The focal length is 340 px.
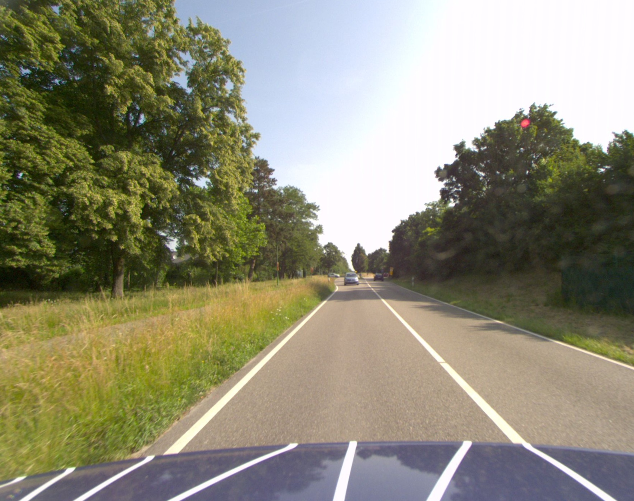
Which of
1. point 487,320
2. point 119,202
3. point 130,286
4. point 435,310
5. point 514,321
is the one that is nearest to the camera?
point 514,321

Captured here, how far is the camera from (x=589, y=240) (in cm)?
1379

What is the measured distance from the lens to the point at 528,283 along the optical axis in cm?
1729

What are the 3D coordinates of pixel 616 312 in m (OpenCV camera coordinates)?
(8.51, 1.75, 8.56)

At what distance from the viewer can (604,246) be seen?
12.8m

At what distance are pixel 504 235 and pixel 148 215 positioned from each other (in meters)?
22.1

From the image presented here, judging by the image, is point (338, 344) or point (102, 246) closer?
point (338, 344)

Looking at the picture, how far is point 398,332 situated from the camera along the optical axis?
28.5 ft

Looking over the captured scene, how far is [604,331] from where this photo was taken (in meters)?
7.71

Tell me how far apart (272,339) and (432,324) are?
4.90 m

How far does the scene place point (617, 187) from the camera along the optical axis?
13709mm

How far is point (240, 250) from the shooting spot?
3146cm

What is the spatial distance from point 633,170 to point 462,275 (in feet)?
66.1

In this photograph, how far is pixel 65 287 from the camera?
110 ft

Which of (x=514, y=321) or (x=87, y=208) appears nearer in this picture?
(x=514, y=321)

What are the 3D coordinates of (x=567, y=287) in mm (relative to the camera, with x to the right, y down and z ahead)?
(8987, 1316, 11056)

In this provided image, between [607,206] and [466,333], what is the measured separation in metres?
11.8

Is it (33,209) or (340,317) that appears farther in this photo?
(33,209)

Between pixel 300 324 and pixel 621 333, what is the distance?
8.59 metres

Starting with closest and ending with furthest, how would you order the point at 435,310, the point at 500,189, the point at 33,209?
the point at 435,310, the point at 33,209, the point at 500,189

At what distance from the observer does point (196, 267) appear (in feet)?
136

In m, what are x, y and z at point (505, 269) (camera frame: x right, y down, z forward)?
(13.17, 1.35, 22.09)

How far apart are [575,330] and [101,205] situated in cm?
1906
